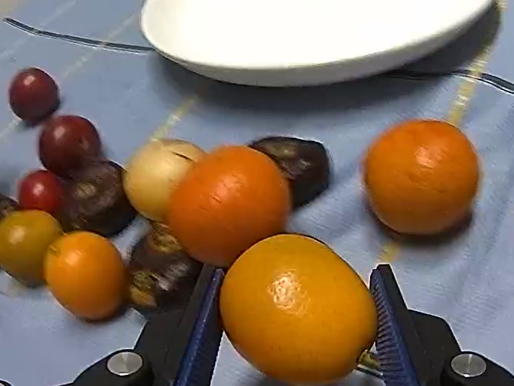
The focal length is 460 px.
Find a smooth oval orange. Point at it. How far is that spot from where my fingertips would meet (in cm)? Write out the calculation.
Where the fingertips would meet: at (303, 288), depth ≈ 12.9 cm
Smooth oval orange: at (298, 310), depth ≈ 9.9 cm
Ahead = object depth - fingertip depth = 9.9 - 12.9 = -3.0 cm
Right of the fingertips ≈ -0.1 cm
Down from the fingertips ≈ -0.3 cm
Total distance = sqrt(ahead^2 + right^2 + down^2) = sqrt((-3.0)^2 + (-0.1)^2 + (-0.3)^2) = 3.0 cm
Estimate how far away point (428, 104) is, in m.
0.232
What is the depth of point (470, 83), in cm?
23.6
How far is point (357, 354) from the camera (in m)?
0.100
